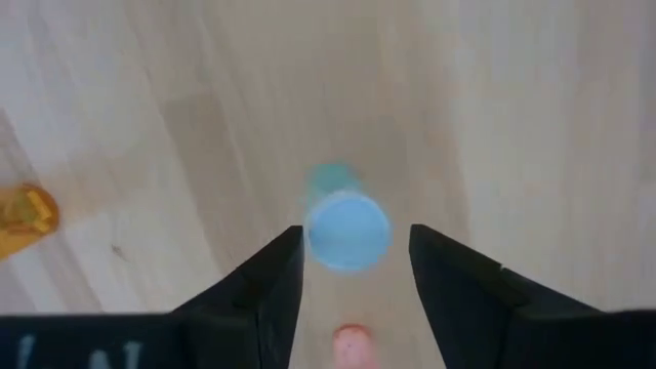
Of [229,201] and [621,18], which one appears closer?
[621,18]

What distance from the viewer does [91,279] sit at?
0.24 metres

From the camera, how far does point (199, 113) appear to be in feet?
0.68

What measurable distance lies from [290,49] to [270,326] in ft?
0.41

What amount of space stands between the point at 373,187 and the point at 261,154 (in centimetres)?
5.9

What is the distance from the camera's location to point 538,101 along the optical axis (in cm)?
15.9

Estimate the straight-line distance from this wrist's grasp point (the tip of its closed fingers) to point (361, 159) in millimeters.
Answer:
66

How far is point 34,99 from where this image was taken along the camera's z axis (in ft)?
0.67

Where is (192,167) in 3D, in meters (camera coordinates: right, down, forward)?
(-0.088, -0.009, 0.215)

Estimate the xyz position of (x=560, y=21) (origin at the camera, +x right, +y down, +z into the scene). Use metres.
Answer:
(0.105, -0.073, 0.149)

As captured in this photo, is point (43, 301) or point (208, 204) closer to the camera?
point (208, 204)

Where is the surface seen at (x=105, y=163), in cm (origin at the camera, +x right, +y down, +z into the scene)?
(-14.4, -1.2, 21.5)

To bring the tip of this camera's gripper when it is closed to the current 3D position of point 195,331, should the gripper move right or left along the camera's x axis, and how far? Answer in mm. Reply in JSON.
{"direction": "left", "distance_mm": 25}

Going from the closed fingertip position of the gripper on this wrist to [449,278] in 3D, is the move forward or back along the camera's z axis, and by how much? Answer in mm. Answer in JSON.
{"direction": "back", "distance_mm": 29}

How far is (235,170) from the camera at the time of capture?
0.707ft

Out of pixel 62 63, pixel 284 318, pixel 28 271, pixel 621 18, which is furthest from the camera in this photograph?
pixel 28 271

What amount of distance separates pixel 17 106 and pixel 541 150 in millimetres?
303

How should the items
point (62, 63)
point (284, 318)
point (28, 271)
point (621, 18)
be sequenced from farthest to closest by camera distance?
point (28, 271) > point (62, 63) > point (621, 18) > point (284, 318)

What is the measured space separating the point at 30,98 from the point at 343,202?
0.22 metres

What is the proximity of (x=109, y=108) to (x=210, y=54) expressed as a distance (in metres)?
0.10

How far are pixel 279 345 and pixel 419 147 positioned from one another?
4.75 inches

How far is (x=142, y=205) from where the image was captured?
22.3 centimetres

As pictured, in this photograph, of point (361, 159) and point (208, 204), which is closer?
point (361, 159)

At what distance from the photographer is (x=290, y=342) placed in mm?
83

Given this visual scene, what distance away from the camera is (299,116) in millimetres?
162

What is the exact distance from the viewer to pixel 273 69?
0.16 metres

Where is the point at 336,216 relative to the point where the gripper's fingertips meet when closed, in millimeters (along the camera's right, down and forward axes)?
(-8, -7, 3)
